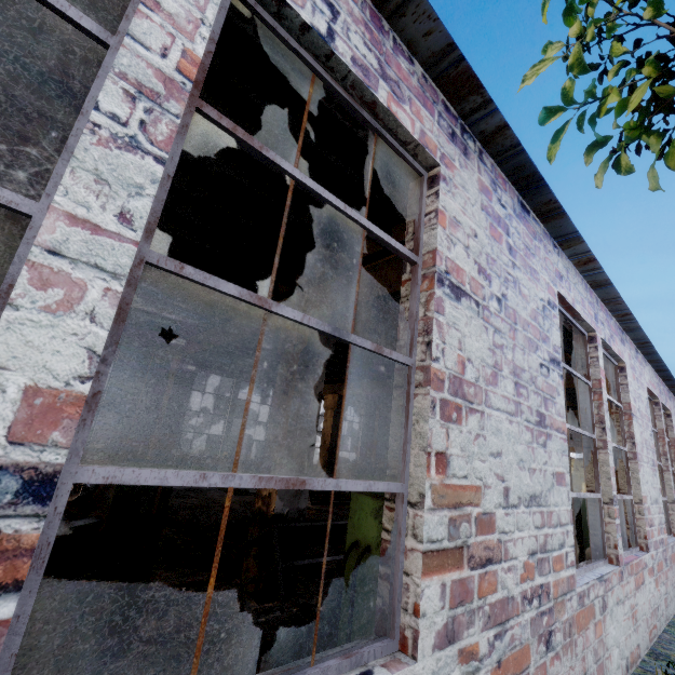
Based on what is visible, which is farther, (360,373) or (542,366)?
(360,373)

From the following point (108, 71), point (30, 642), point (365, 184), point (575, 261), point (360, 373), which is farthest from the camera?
point (360, 373)

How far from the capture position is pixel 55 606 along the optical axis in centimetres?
237

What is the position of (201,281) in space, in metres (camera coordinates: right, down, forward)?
(-0.56, -0.23, 1.42)

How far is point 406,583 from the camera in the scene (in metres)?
1.92

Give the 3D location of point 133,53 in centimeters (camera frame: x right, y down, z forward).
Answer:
(-74, -102, 125)

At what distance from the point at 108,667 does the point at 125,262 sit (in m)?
3.70

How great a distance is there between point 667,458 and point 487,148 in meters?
9.56

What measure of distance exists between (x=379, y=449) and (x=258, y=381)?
8.24 meters

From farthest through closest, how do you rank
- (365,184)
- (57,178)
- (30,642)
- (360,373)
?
(360,373) → (365,184) → (30,642) → (57,178)

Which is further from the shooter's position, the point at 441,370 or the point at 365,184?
the point at 365,184

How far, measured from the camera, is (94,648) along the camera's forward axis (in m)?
2.76

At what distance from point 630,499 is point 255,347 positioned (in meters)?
9.10

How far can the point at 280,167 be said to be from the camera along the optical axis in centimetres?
180

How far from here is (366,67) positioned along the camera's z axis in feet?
7.27

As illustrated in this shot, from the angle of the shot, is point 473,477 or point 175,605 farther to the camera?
point 175,605

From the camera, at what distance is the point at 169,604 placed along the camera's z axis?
4.04 metres

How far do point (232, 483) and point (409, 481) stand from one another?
1151mm

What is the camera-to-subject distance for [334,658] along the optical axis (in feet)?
5.30

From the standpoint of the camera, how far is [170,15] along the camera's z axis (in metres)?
1.36

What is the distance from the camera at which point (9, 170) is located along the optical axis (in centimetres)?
399

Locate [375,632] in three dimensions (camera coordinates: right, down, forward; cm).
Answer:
(22, 169, 197)

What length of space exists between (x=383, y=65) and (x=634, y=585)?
6864 millimetres
